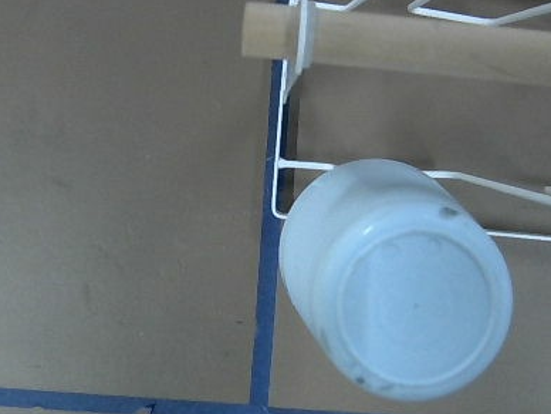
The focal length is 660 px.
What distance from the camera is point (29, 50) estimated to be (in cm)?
33.3

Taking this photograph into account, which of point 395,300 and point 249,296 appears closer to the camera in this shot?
point 395,300

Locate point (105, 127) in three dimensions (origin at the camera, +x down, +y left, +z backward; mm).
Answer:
(-40, 86, -336)

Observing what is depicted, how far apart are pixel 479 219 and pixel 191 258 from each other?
0.496 feet

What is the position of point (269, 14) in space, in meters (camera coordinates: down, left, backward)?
(-0.047, 0.002, -0.161)

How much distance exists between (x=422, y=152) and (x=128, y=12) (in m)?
0.164

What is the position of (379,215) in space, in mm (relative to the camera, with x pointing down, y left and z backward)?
(2, -29, -183)

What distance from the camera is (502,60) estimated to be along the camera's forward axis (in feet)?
0.527

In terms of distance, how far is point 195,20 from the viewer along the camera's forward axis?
331mm

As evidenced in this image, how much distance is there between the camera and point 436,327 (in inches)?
7.21

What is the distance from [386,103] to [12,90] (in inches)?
7.45

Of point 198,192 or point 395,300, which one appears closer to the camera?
point 395,300

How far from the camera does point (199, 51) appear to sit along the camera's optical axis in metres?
0.332

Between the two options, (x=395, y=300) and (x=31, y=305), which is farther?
(x=31, y=305)

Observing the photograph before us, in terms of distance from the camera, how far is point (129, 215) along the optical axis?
1.118 feet

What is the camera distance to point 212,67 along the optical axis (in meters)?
0.333

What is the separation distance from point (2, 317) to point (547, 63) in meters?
0.296

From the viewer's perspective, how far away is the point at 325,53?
0.162m

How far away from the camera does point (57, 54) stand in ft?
1.094

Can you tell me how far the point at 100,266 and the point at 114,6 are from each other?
0.132 metres

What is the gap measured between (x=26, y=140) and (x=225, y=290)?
127 millimetres
